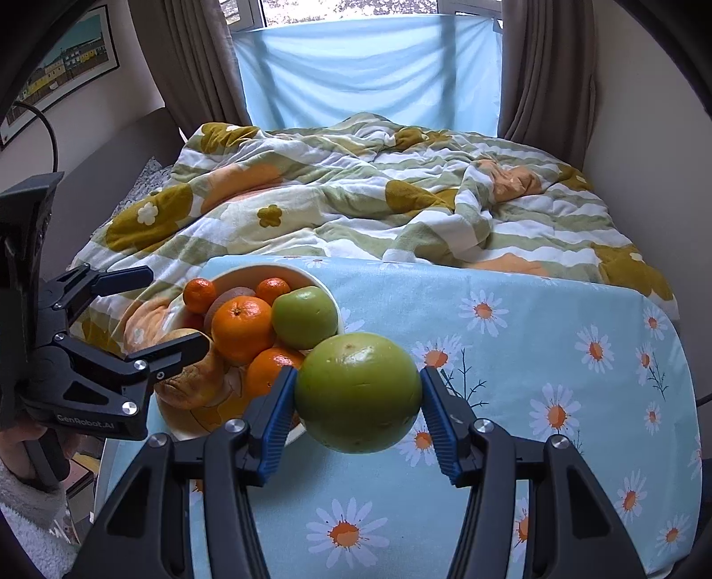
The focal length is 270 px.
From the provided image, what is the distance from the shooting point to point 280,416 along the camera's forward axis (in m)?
0.088

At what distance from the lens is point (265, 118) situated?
47.52 inches

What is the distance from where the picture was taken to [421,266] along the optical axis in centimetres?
30.7

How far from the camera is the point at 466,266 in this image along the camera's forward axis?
0.507 metres

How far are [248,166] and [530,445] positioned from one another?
2.838ft

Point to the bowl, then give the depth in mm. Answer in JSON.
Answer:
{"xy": [249, 271], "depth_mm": 279}

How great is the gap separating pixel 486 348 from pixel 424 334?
0.203 ft

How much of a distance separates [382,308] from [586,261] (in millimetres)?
509

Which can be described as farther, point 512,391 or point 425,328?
point 425,328

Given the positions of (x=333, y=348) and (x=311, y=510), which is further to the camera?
(x=311, y=510)

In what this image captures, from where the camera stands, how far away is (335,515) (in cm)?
16.7

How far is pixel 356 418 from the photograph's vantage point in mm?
93

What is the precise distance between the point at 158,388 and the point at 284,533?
0.158m

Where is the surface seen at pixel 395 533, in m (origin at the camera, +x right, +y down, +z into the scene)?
(0.030, 0.175, 0.153)

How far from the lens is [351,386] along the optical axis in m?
0.095

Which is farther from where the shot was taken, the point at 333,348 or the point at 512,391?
the point at 512,391

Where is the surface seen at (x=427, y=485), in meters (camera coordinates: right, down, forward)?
(0.055, 0.140, 0.174)

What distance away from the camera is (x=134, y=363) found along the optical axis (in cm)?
9.9

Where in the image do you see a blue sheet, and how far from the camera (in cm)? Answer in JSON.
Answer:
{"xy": [369, 71], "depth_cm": 96.3}
